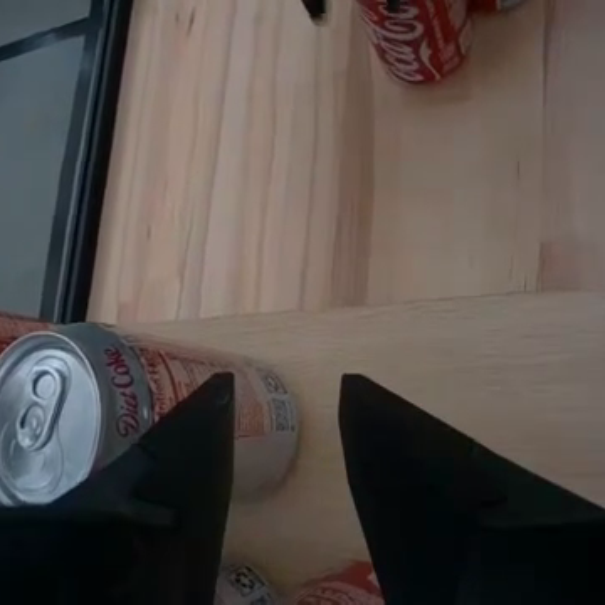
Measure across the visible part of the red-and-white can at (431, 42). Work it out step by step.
True size ≈ 7.0 cm
Edge pixels: (372, 42), (471, 42)
Size in pixels = 471 - 372 = 99 px
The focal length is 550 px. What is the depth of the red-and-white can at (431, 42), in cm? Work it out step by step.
Depth = focal length × true size / size in pixels = 550 × 7.0 / 99 = 38.9 cm
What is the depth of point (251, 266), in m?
0.439
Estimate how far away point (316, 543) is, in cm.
23.2
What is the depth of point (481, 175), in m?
0.364
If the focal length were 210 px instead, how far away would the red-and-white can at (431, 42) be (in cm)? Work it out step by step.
Depth = focal length × true size / size in pixels = 210 × 7.0 / 99 = 14.8 cm
